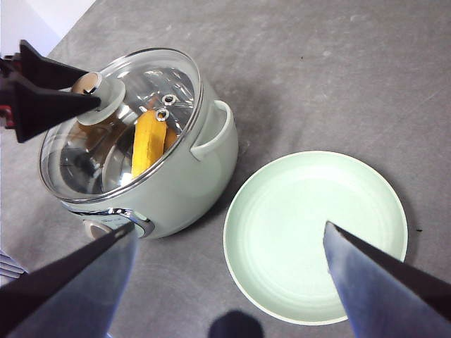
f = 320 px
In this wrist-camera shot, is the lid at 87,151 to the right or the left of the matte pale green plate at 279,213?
left
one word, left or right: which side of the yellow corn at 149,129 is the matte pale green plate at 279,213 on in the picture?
right
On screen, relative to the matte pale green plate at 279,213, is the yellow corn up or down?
up
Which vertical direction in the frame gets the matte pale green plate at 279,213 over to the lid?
up
